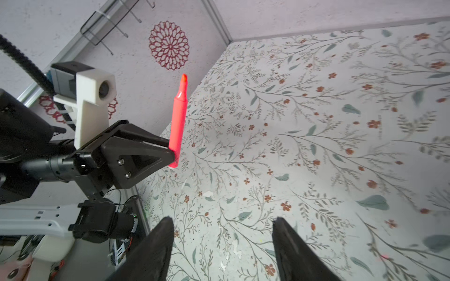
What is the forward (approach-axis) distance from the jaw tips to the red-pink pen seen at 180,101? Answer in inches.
4.2 inches

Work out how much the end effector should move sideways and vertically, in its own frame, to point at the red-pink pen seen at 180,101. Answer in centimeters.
Left 4.5 centimeters; up 4.2 centimeters

